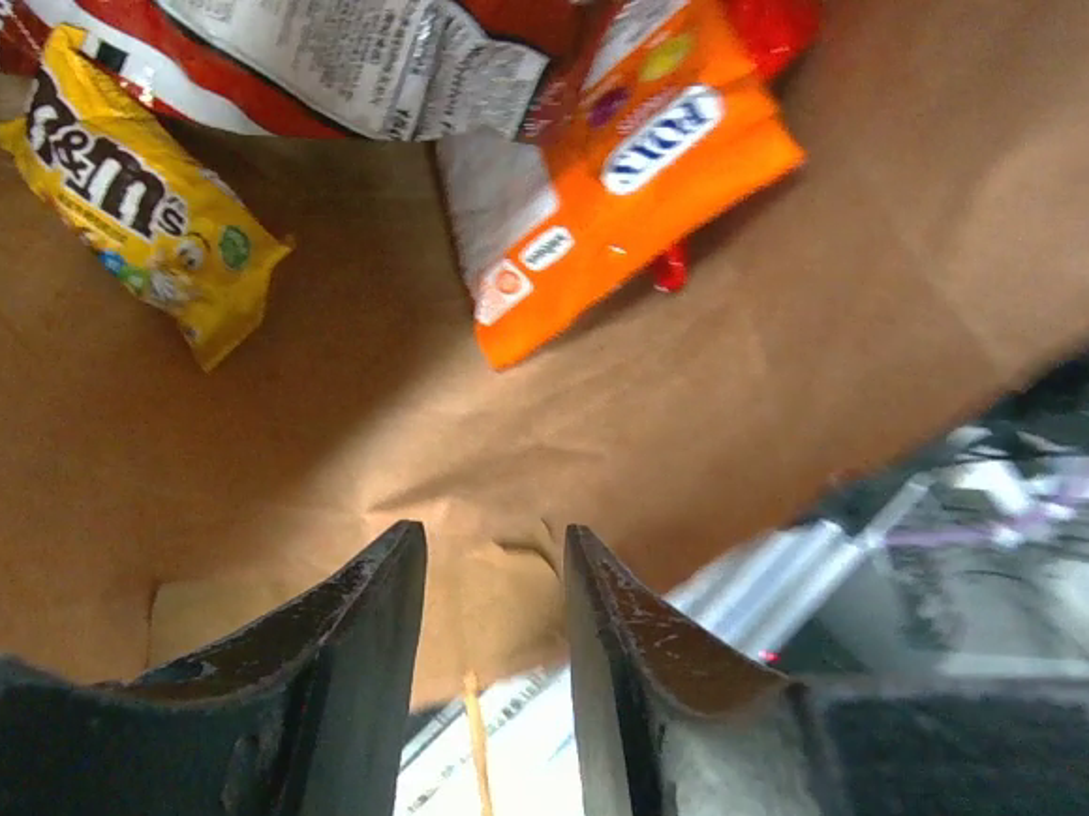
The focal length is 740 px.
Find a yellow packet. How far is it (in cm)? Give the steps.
Position in the image: (141, 197)
Endpoints: (32, 88), (260, 320)
Size in pixels = √((260 − 32)² + (320 − 88)²) = 325 px
Physical size ≈ 11.0 cm
Distance = focal length × physical size / size in pixels = 740 × 11.0 / 325 = 25.0 cm
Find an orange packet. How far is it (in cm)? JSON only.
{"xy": [620, 188], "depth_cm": 23.9}
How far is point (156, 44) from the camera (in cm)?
26.0
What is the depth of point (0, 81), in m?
0.279
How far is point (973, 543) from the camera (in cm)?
38.4
